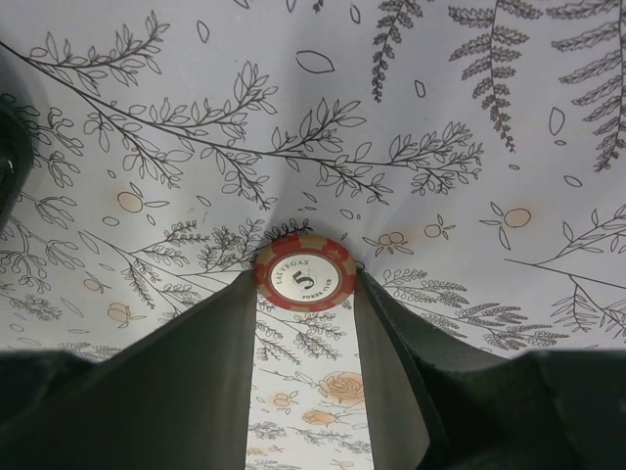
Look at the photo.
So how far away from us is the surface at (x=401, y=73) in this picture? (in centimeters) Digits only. 10.3
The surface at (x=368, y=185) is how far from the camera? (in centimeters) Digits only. 12.5
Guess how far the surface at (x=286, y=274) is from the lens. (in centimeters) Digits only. 14.5
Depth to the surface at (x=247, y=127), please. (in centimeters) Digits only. 11.6
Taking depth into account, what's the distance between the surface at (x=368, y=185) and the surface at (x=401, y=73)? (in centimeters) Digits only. 3.6
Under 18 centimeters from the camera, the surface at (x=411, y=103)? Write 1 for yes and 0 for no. 1
